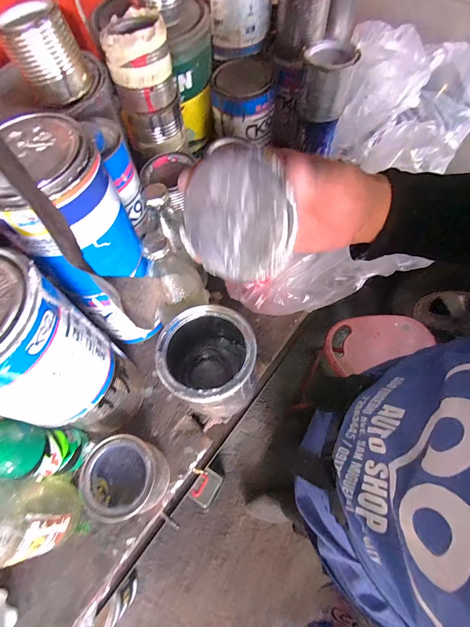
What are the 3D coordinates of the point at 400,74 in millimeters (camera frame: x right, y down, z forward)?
(238, -343, 473)

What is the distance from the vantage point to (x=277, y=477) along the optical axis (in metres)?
1.171

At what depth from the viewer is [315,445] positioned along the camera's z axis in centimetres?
35.7

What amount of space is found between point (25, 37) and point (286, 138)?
1.341 feet

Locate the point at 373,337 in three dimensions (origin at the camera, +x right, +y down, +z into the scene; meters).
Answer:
(0.396, 0.072, 0.909)

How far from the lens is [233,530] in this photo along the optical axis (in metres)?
1.084

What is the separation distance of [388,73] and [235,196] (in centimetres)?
45.7

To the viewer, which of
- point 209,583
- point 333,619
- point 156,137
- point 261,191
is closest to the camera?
point 261,191

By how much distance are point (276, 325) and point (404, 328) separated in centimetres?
64.8

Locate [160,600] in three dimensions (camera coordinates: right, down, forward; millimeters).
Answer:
(-254, 973, 999)

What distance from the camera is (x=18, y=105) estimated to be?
38.4 centimetres

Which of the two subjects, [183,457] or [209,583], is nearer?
[183,457]

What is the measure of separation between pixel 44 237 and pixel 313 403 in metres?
1.219

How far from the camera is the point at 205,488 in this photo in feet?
3.002

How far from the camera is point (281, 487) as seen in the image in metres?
1.153

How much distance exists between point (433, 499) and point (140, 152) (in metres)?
0.512

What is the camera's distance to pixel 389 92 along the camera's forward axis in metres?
0.499

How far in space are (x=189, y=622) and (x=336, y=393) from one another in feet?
3.078

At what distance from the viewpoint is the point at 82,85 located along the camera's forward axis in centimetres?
36.9

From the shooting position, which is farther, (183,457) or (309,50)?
(309,50)

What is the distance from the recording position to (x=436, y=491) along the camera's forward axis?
0.192 meters

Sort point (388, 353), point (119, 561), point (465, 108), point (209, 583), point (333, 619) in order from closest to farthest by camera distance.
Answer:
point (119, 561)
point (333, 619)
point (465, 108)
point (388, 353)
point (209, 583)
